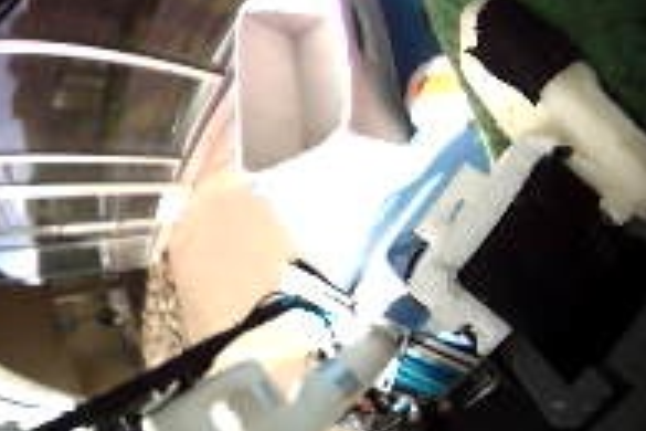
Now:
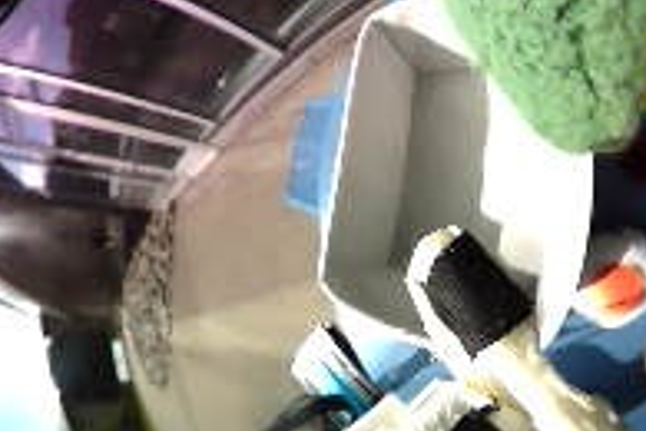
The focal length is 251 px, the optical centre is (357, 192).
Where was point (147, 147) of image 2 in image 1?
[126, 201]
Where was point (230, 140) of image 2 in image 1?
[198, 172]
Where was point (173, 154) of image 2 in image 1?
[152, 201]
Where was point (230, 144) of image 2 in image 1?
[199, 175]
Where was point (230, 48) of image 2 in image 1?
[175, 90]
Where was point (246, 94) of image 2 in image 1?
[200, 124]
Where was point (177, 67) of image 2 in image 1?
[132, 120]
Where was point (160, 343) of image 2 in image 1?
hidden
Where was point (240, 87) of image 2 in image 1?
[193, 120]
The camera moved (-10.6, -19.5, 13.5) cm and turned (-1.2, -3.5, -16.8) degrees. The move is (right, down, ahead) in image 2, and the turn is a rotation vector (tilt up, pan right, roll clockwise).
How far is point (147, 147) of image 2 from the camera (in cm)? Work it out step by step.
Same point in image 1: (126, 201)
Lens distortion: too large to triangulate
Estimated depth ≈ 238.0 cm
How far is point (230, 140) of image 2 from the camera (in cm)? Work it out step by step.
Same point in image 1: (198, 172)
Lens distortion: too large to triangulate
Estimated depth ≈ 251.7 cm
